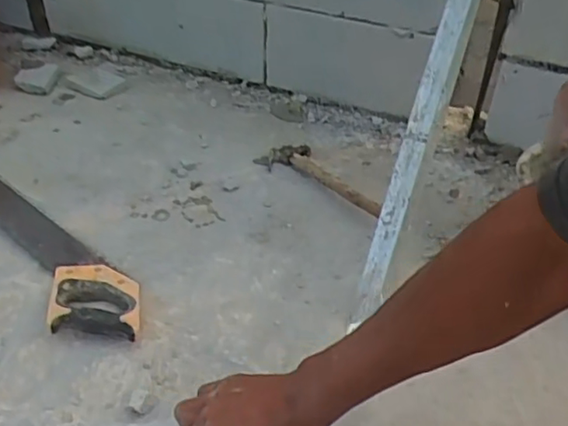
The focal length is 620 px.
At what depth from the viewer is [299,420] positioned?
0.473m

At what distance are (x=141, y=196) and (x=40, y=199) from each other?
0.162 metres

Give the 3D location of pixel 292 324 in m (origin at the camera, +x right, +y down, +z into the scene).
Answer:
(0.011, 0.146, 0.813)

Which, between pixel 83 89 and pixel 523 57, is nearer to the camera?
pixel 523 57

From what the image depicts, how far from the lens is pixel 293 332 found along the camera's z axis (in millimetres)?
800

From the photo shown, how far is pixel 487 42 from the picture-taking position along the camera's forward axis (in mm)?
1188

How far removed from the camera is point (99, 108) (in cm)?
126.0

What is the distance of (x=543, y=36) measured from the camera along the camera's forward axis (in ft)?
3.502

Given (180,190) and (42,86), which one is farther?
(42,86)

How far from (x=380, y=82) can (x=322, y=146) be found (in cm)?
26.0

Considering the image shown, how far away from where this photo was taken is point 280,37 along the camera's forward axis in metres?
1.328

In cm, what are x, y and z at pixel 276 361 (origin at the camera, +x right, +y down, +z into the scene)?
(-0.9, 18.1, 75.8)

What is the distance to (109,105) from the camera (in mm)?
1268

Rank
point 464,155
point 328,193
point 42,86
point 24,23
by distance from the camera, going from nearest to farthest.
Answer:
1. point 328,193
2. point 464,155
3. point 42,86
4. point 24,23

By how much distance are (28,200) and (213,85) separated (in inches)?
20.07

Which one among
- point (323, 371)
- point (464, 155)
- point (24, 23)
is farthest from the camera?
point (24, 23)

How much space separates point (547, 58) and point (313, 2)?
0.457 m

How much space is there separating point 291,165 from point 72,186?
382 millimetres

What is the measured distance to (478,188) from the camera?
1094mm

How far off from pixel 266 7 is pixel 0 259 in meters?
0.729

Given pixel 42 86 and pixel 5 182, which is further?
pixel 42 86

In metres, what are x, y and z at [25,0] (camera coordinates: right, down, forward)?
(-0.645, -0.530, 1.550)

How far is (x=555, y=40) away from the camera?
1.065m
